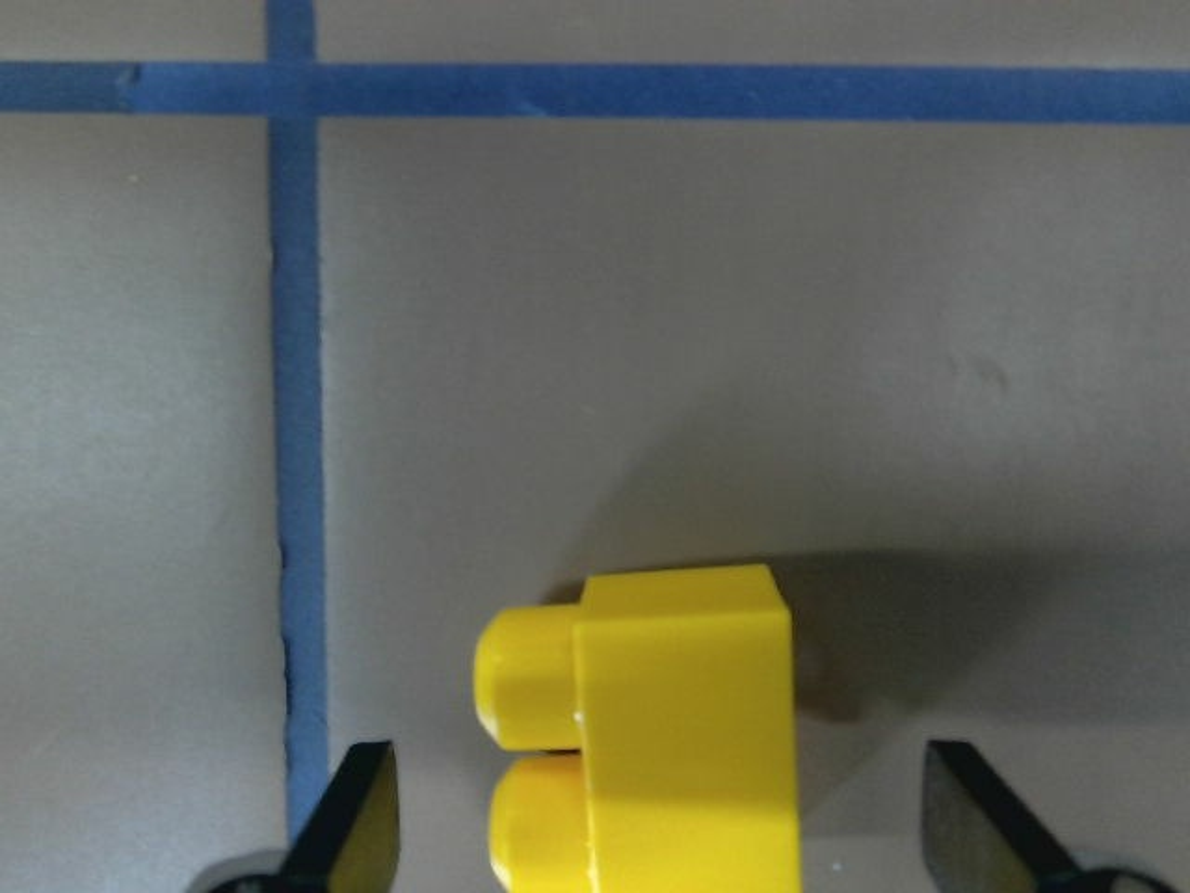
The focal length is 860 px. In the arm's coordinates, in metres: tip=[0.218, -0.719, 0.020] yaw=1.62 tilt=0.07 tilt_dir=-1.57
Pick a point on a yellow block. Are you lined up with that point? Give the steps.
Yellow block: pixel (642, 735)
Going straight down, the gripper lands at: (666, 759)
Gap right in the picture: about -0.005 m
Gap up in the picture: about 0.009 m
Picture right, in the arm's axes = (cos(yaw), sin(yaw)) = (cos(1.62), sin(1.62)) = (-0.049, 0.999)
Picture up, in the arm's axes = (-sin(yaw), cos(yaw)) = (-0.999, -0.049)
Move = gap right * picture right + gap up * picture up = -0.005 * (-0.049, 0.999) + 0.009 * (-0.999, -0.049) = (-0.009, -0.005) m
New position = tip + move = (0.218, -0.719) + (-0.009, -0.005) = (0.209, -0.724) m
Length of the move = sqrt((-0.009)^2 + (-0.005)^2) = 0.010 m
Lined up (within 0.02 m)? 0.010 < 0.02, so yes
